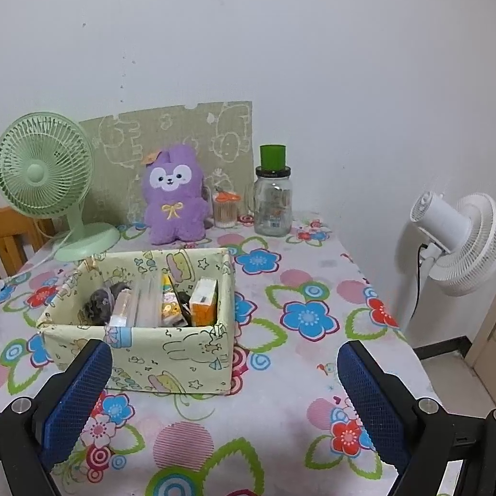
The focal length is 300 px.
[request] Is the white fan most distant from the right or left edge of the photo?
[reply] Left.
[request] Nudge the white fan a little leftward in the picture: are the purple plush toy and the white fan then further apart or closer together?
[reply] Closer together.
